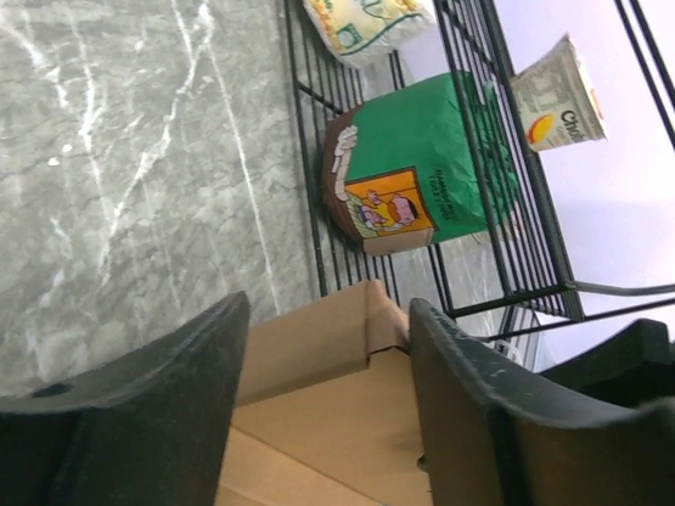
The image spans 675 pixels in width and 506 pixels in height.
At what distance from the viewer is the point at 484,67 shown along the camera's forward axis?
0.36 metres

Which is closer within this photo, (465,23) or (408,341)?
(408,341)

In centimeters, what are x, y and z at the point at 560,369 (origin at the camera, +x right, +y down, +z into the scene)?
(10.1, 5.3, 21.4)

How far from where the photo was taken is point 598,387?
0.19 metres

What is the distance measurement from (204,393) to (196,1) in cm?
31.5

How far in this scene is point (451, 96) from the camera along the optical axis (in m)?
0.31

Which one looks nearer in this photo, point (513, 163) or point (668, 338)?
point (668, 338)

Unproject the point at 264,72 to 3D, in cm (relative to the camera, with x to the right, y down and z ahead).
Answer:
(-5.7, -14.2, 37.3)

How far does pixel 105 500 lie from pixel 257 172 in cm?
28.1

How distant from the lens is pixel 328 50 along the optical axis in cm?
45.1

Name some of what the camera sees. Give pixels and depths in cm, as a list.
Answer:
- green package (426, 174): 31.1 cm

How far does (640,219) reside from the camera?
25.28 inches

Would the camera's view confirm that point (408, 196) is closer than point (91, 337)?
No

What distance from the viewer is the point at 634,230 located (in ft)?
2.14

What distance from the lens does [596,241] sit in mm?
679

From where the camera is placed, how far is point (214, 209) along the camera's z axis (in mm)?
291

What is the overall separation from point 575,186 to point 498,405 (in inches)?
26.76

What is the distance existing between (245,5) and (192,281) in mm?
243
